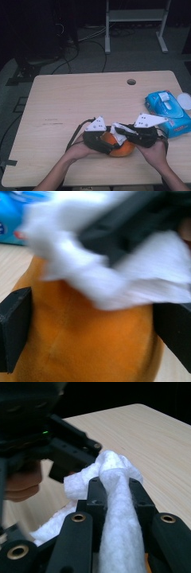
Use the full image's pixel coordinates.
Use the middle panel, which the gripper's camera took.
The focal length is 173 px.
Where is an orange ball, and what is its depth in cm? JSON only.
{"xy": [84, 337], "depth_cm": 7.3}
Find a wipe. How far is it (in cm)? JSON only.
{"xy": [147, 278], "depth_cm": 7.5}
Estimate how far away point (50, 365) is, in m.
0.07
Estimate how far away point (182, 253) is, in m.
0.08
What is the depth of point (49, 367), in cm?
7.5
